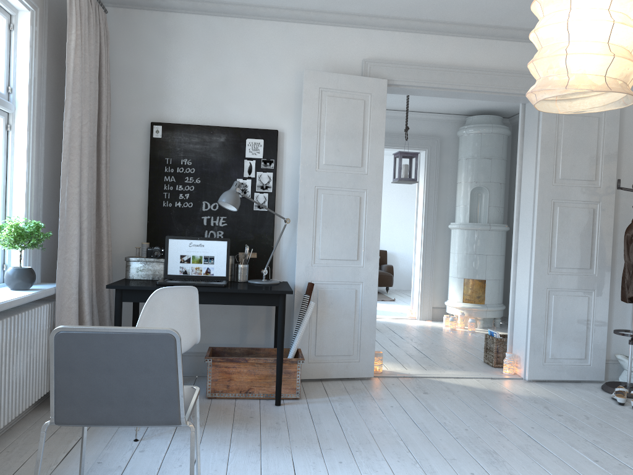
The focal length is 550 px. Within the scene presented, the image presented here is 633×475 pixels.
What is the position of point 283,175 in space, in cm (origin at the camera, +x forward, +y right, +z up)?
(426, -26, 56)

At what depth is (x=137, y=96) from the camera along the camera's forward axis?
4119mm

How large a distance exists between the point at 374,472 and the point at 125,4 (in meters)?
3.63

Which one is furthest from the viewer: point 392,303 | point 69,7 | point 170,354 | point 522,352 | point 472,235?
point 392,303

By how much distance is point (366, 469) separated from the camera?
266 centimetres

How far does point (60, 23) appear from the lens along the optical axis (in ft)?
12.0

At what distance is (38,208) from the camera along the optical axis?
11.0ft

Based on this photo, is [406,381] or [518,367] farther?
[518,367]

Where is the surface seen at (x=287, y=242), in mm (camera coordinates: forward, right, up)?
(4279, -229, 38)

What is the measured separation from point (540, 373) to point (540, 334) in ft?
1.06

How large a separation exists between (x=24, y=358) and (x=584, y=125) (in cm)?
432

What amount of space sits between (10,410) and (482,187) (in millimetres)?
5846

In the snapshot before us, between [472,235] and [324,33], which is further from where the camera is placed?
[472,235]

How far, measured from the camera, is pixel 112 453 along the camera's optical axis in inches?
107

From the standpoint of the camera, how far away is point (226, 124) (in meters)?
4.20

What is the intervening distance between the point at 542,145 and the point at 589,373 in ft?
6.25

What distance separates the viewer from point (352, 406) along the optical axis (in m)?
3.62

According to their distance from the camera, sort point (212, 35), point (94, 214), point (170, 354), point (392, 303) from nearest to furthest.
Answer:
point (170, 354) → point (94, 214) → point (212, 35) → point (392, 303)

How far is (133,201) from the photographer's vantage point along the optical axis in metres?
4.14

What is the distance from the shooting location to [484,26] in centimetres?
430

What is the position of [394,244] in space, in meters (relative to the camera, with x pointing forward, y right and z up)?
(11.54, 1.63, 0.06)

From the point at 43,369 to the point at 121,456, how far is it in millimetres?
887
